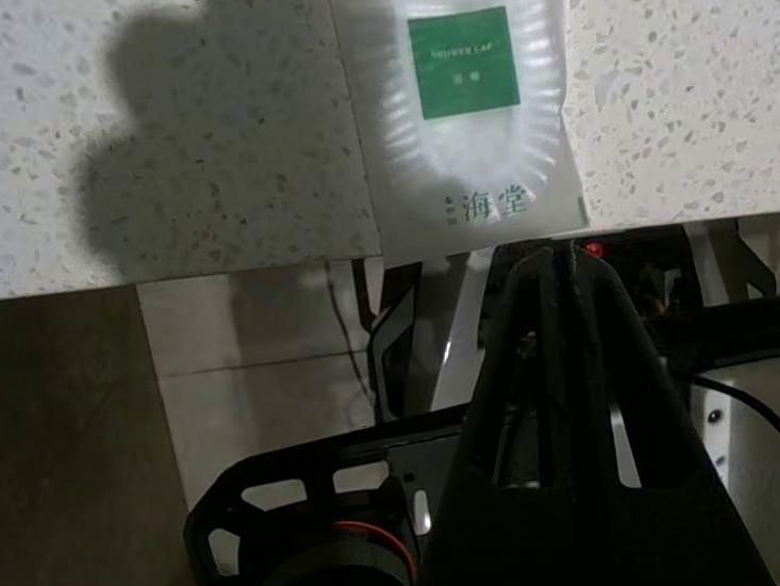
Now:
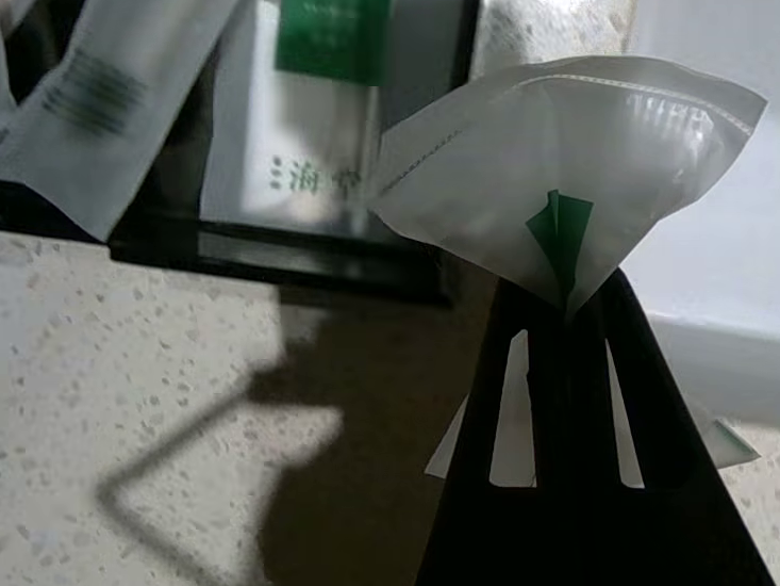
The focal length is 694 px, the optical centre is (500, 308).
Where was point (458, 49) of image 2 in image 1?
out of view
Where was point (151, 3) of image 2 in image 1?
out of view
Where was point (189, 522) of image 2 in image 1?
out of view
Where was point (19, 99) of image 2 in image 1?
out of view
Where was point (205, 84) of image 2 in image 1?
out of view
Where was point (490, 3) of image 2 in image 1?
out of view
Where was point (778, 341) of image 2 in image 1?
out of view
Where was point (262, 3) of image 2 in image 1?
out of view
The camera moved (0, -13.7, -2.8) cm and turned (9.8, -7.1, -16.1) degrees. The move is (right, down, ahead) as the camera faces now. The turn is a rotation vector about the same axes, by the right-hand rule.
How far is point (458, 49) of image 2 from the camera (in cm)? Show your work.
Match in image 1: out of view, so can't triangulate
Estimated depth ≈ 19.2 cm
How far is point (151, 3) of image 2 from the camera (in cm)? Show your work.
Match in image 1: out of view, so can't triangulate
Estimated depth ≈ 16.8 cm
